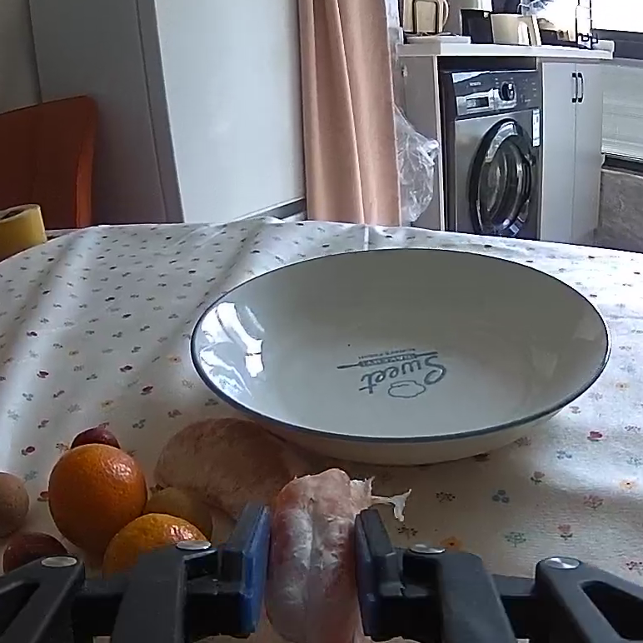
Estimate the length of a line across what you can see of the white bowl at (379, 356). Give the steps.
Physical span ≈ 19.2 cm
Edges: (192, 356), (607, 356)
Span in pixels = 607 − 192 = 415 px
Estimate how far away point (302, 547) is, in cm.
12.3
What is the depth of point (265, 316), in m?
0.358
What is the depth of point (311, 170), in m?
1.314
